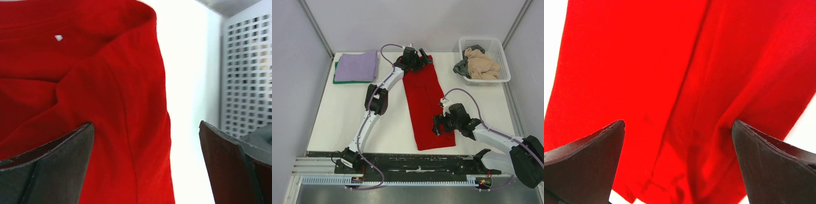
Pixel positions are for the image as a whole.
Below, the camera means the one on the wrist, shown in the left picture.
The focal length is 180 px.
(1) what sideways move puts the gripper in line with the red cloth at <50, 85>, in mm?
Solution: It comes to 64 millimeters left.
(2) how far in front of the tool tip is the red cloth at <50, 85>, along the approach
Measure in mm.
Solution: Around 7 millimeters to go.
